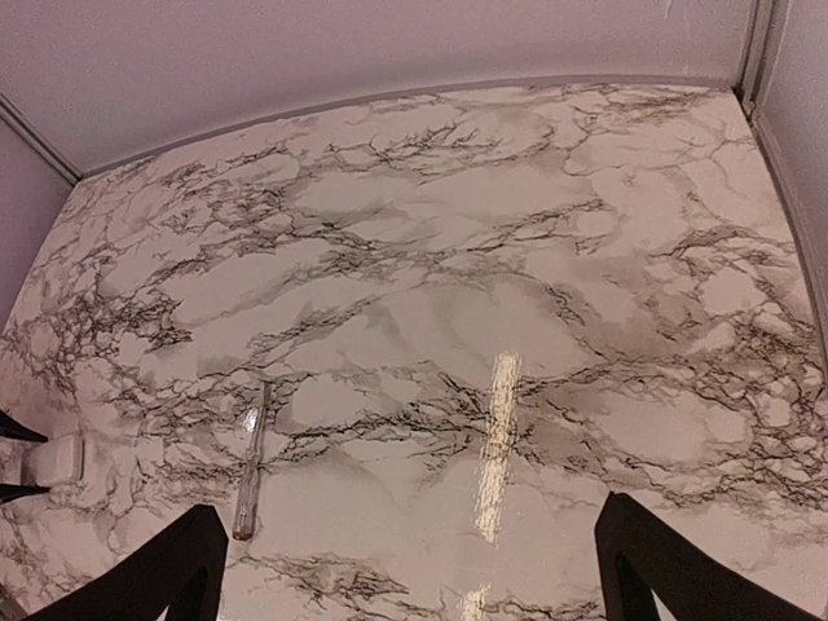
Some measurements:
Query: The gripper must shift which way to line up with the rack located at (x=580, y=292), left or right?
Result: Not in this picture.
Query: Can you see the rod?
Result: Yes.
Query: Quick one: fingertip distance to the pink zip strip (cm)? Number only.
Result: Not in frame.
